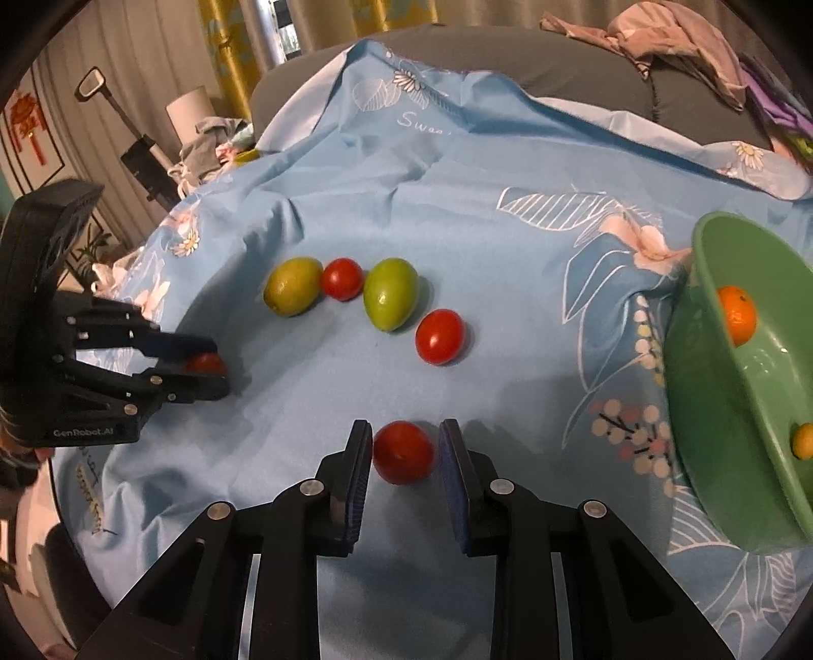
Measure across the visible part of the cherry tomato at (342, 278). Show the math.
Actual size ≈ 2.9 cm
Opposite edges: (338, 301), (347, 258)
Size in pixels = √((347 - 338)² + (301 - 258)²) = 44 px
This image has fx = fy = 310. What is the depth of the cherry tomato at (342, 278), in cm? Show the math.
Distance from the camera = focal length × actual size / size in pixels = 310 × 2.9 / 44 = 20.4 cm
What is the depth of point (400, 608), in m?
0.093
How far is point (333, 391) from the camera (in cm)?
16.7
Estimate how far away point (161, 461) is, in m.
0.147
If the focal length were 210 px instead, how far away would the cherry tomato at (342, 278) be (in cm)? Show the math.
Distance from the camera = focal length × actual size / size in pixels = 210 × 2.9 / 44 = 13.8 cm
